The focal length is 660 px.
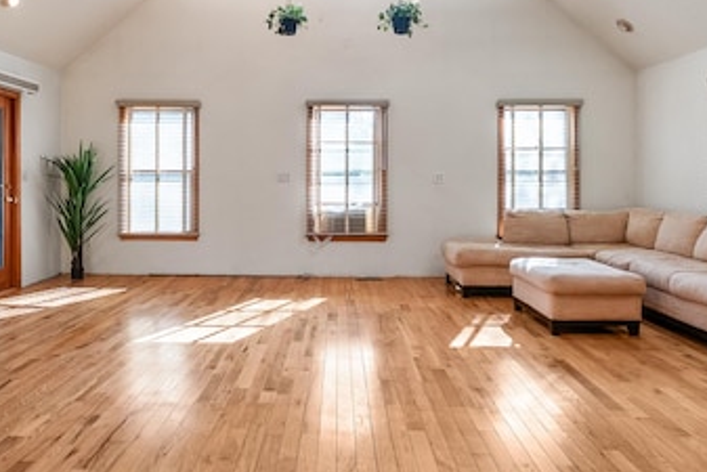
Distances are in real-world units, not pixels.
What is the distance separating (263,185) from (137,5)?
8.42 ft

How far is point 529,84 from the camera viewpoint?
766cm

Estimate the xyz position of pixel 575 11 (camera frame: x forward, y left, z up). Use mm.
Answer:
(7400, -2548, 2586)

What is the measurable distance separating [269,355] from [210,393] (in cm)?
80

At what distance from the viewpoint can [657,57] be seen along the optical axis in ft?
23.3

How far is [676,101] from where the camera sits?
6.94 m

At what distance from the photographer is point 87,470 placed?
264 centimetres

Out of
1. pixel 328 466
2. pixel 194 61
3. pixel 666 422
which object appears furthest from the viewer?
pixel 194 61

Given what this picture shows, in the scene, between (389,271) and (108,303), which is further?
(389,271)

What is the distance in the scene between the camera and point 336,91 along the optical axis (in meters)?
7.61

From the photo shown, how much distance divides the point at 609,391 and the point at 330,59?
5.13 meters

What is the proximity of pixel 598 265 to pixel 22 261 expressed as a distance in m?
5.71

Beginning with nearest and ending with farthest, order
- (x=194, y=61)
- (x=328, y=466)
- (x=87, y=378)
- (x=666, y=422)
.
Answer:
(x=328, y=466) → (x=666, y=422) → (x=87, y=378) → (x=194, y=61)

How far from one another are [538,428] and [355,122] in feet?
16.9

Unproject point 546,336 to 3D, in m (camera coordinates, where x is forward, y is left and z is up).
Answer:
(4.99, -1.43, -0.73)

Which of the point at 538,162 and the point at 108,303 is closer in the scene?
the point at 108,303

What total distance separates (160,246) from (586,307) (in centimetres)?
488

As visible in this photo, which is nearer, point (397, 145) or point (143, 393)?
point (143, 393)

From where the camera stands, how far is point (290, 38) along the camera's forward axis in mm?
7565

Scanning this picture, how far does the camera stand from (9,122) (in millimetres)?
6696

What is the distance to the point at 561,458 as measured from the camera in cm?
280

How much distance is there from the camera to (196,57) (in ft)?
24.8

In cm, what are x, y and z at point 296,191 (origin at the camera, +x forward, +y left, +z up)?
(772, 67, 54)
